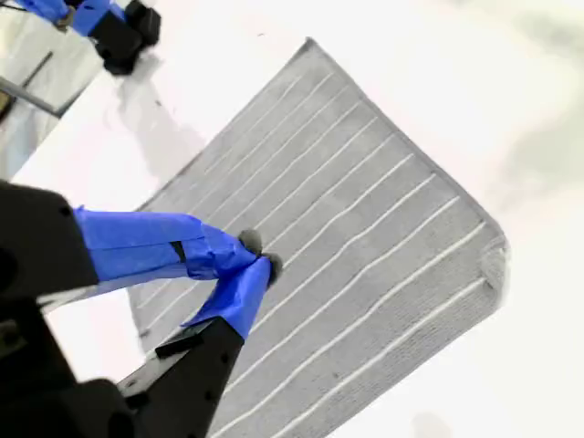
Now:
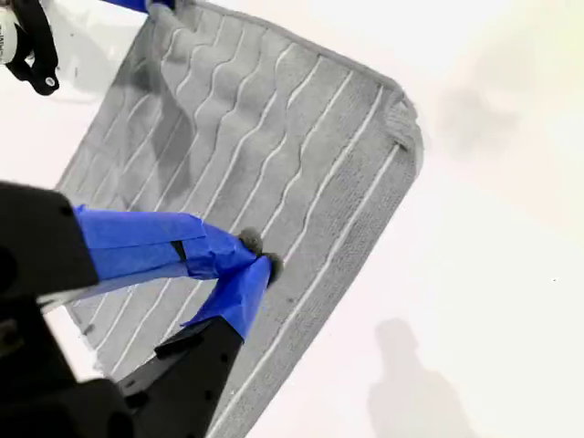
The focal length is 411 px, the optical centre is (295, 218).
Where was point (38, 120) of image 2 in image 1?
[110, 135]
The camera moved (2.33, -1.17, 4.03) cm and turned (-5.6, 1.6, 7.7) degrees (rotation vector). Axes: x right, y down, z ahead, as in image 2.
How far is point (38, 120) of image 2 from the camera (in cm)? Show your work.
In image 1: (110, 135)
Lens distortion: small
Corrected for the turn = (110, 135) rotated by (5.6, -1.6, -7.7) degrees = (79, 118)
Parallax in x = 79 - 38 = 41 px
Pixels from centre = 79 - 295 = -216 px
Depth = (focal length × move right - pixels from centre × move ahead) / parallax = (411 × 2.33 - (-216) × 4.03) / 41 = (957.63 - (-870.48)) / 41 = 1828.11 / 41 = 44.6 cm
